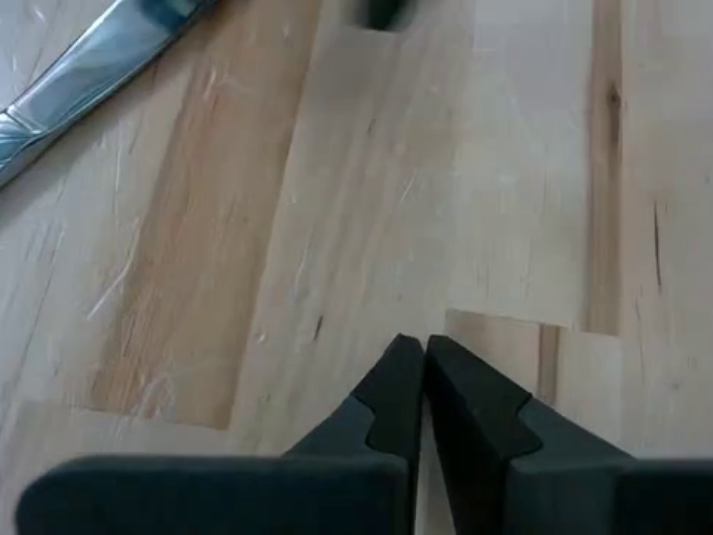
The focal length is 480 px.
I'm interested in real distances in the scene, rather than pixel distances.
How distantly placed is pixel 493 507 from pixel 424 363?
3.1cm

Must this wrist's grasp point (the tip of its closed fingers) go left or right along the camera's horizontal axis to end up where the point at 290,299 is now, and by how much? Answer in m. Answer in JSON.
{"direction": "left", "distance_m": 0.030}

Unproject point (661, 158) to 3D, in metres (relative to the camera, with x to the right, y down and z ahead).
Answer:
(0.081, -0.029, 0.123)

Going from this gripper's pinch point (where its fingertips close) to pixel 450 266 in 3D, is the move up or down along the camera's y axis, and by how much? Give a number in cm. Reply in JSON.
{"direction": "up", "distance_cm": 2.0}

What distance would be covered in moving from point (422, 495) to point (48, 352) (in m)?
0.08

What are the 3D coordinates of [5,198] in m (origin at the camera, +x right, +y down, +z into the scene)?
(-0.080, -0.016, 0.113)

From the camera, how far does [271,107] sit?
12.2cm

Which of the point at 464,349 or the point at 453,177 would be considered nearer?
the point at 464,349

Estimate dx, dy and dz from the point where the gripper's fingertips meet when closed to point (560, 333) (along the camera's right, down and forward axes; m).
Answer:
(0.032, -0.005, 0.001)

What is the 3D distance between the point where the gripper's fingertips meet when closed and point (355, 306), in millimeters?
19

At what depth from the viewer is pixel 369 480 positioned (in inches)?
1.35

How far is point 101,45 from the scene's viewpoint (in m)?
0.12

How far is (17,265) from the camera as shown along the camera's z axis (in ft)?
0.36

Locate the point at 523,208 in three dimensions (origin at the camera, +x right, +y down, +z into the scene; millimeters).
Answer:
(42, -15, 118)

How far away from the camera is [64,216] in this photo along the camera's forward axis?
0.11m

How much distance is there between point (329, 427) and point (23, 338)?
7.8 centimetres

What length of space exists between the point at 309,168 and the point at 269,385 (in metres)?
0.05

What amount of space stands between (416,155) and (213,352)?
2.64 inches

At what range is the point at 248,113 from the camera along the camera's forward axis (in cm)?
12.1

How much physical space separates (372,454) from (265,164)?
0.08 m

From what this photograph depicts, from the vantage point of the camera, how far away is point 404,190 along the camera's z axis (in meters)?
0.12

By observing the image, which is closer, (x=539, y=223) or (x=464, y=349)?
(x=464, y=349)

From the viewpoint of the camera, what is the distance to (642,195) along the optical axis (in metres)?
0.12

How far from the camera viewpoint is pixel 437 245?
114 millimetres

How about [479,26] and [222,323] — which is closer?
[222,323]
